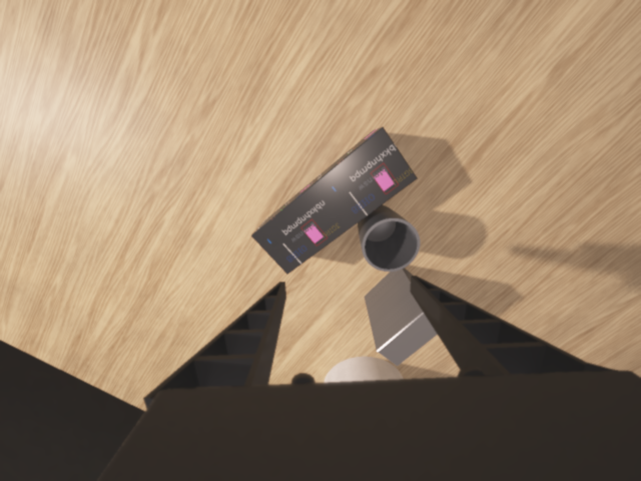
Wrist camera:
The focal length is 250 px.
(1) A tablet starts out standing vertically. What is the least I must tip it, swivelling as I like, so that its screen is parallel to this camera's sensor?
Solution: 70°.
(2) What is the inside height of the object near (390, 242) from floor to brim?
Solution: 6 centimeters.
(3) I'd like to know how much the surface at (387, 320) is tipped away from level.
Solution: 90°.
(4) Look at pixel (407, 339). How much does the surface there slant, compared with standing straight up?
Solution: 90°.
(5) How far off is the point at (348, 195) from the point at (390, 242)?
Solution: 8 centimeters.
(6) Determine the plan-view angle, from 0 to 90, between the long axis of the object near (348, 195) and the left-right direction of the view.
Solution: 39°.
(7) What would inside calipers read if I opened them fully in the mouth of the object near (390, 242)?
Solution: 4 centimeters.
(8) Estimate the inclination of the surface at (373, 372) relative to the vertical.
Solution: 2°.
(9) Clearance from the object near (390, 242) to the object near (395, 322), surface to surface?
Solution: 3 centimeters.
